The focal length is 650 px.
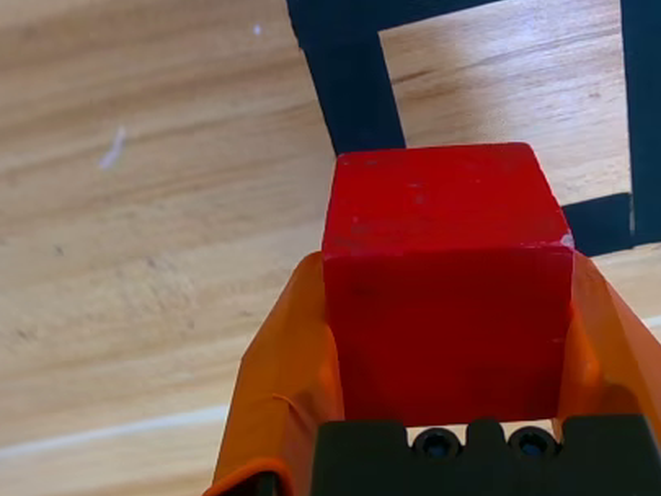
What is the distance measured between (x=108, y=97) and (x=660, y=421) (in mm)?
153

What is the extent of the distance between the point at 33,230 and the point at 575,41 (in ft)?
0.535

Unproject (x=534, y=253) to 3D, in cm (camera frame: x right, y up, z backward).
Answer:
(3.3, -0.1, -10.1)

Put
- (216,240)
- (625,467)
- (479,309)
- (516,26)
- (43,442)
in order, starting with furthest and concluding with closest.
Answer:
1. (43,442)
2. (216,240)
3. (516,26)
4. (479,309)
5. (625,467)

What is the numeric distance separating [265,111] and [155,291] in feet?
0.227

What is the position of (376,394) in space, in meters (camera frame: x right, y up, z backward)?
(0.009, -0.027, -0.119)

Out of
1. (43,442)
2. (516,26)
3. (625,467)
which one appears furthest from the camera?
(43,442)

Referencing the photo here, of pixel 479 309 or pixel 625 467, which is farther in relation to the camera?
pixel 479 309

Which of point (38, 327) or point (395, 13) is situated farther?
point (38, 327)

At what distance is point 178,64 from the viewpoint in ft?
0.563

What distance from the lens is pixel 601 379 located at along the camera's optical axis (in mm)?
96

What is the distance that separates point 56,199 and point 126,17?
59 millimetres

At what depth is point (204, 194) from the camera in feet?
0.622

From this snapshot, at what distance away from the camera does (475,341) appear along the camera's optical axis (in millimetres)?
111

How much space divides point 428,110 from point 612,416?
113 millimetres

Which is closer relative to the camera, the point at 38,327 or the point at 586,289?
the point at 586,289

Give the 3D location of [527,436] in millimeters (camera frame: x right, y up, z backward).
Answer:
(25, -24, -80)

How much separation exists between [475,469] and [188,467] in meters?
0.192

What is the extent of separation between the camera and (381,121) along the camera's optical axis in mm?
176

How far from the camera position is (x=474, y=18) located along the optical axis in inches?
6.31

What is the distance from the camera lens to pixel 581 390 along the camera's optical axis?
10.3 cm

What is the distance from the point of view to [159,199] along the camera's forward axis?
0.191 metres

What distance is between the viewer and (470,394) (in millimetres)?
117
